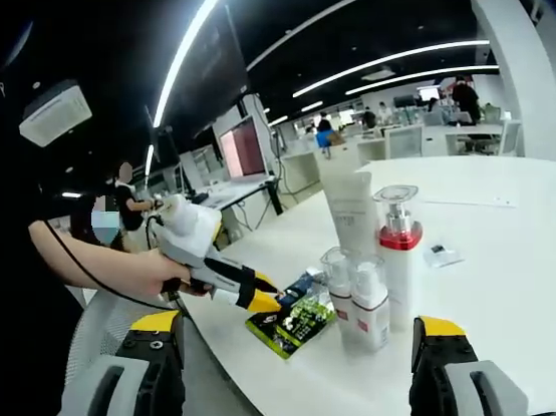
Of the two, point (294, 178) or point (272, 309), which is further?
point (294, 178)

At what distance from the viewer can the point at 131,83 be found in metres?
2.08

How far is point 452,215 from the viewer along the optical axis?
35.6 centimetres

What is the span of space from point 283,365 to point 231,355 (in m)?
0.08

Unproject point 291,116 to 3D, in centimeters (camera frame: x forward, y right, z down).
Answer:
(510.2, 32.6, -236.4)

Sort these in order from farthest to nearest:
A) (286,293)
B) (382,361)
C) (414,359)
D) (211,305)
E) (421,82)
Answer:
(421,82)
(211,305)
(286,293)
(382,361)
(414,359)

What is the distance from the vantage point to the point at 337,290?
0.19m

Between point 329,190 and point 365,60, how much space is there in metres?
5.13

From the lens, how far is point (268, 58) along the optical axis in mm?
3340

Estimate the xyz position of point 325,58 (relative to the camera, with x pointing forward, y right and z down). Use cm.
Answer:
(358.3, 94.8, -319.4)

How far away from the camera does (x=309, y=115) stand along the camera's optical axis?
198.24 inches

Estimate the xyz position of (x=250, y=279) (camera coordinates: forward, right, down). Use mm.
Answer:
(279, -39, 98)

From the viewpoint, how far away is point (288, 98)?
490.1 centimetres

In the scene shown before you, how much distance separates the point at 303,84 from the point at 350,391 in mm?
5484

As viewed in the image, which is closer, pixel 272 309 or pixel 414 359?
pixel 414 359

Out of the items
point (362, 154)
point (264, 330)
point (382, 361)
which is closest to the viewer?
point (382, 361)

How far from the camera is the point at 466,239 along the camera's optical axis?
0.882 feet

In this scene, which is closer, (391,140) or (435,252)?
(435,252)

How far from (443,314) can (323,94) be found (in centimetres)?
557.4

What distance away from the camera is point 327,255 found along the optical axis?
0.19 m

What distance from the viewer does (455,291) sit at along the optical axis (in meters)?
0.19

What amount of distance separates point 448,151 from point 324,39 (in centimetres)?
290.6

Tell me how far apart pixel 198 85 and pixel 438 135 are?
2.25 m
